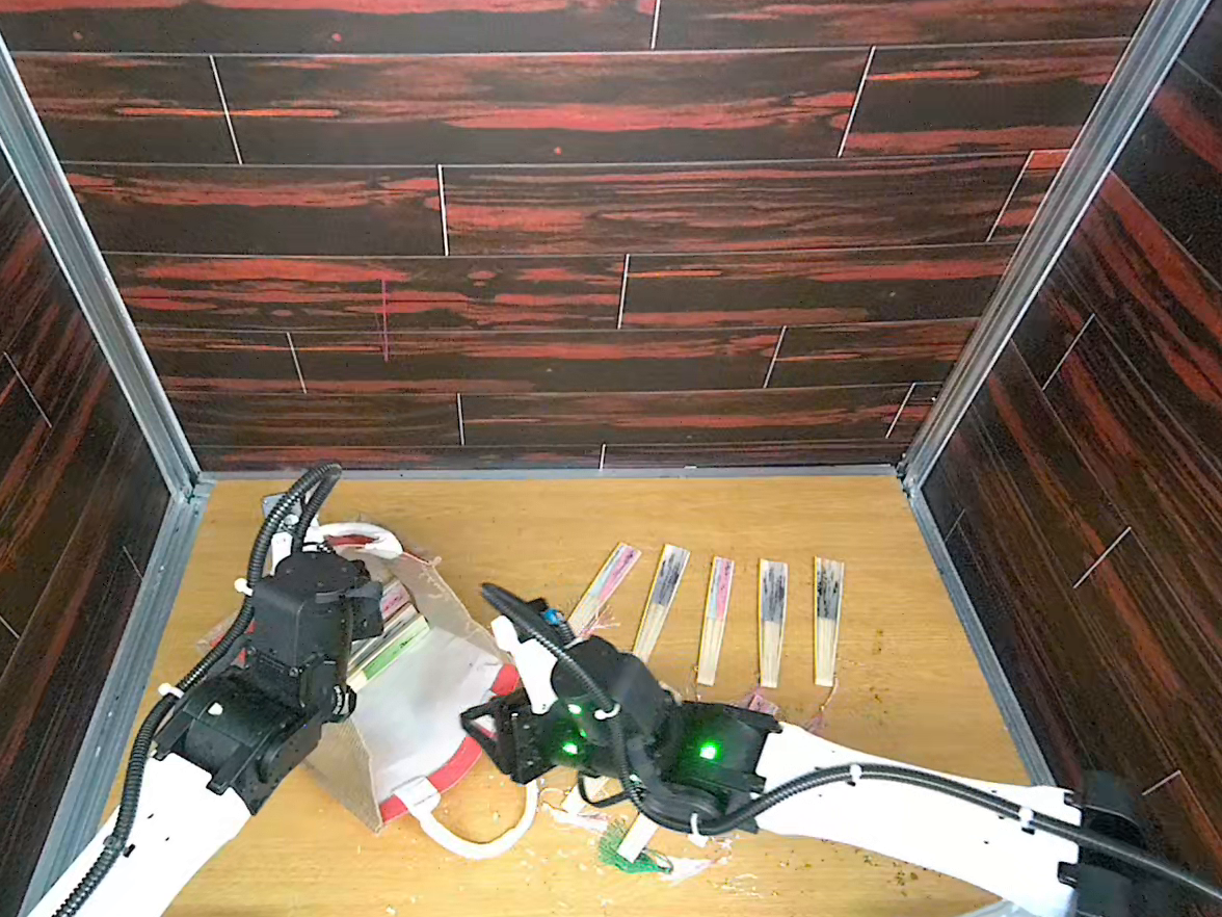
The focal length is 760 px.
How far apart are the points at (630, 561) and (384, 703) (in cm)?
39.9
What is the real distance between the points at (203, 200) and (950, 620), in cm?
111.1
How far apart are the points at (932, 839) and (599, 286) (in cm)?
74.2
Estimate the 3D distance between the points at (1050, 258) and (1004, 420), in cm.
20.6
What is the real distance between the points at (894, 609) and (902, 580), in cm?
6.7
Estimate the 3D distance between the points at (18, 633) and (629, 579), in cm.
75.7
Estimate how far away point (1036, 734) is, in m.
0.982
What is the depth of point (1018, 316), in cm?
100.3
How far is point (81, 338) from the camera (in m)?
0.989
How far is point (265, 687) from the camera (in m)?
0.536
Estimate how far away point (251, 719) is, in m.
0.499
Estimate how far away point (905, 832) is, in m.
0.462
